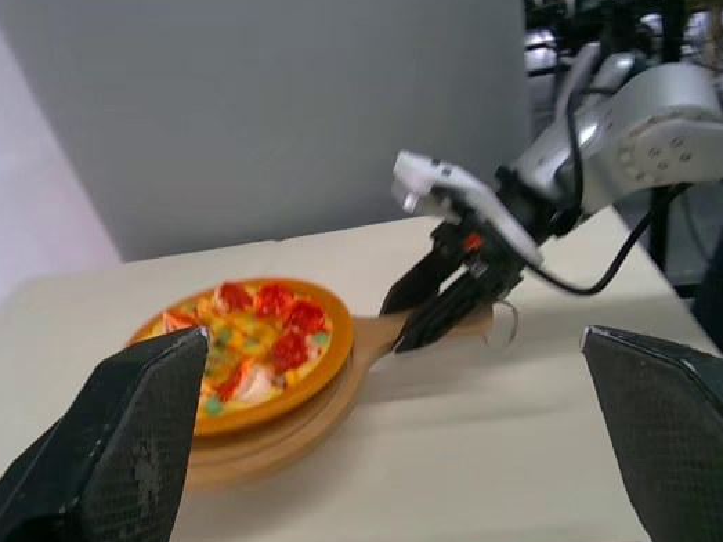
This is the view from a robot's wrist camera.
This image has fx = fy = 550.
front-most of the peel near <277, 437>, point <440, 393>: the peel near <277, 437>
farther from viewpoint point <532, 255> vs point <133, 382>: point <532, 255>
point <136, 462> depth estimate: 6.6 cm
